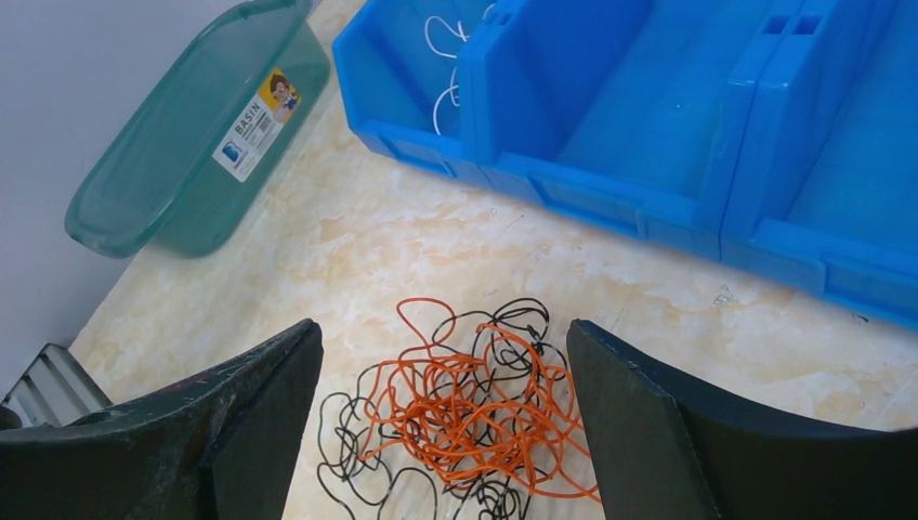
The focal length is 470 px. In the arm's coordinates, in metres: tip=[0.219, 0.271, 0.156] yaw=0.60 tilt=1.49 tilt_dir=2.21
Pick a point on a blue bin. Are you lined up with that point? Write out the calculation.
Blue bin: pixel (842, 244)
Going straight down, the gripper lands at: (565, 432)
Gap right in the image ≈ 0.136 m
Gap up in the image ≈ 0.045 m
Image right, in the arm's axes = (cos(yaw), sin(yaw)) = (cos(0.60), sin(0.60)) = (0.825, 0.565)
Image up, in the arm's axes = (-sin(yaw), cos(yaw)) = (-0.565, 0.825)
Move = gap right * image right + gap up * image up = 0.136 * (0.825, 0.565) + 0.045 * (-0.565, 0.825) = (0.087, 0.114) m
Goal = tip + move = (0.219, 0.271) + (0.087, 0.114) = (0.306, 0.385) m
Length of the move = sqrt(0.087^2 + 0.114^2) = 0.143 m
Lined up (within 0.02 m)? 0.143 >= 0.02, so no
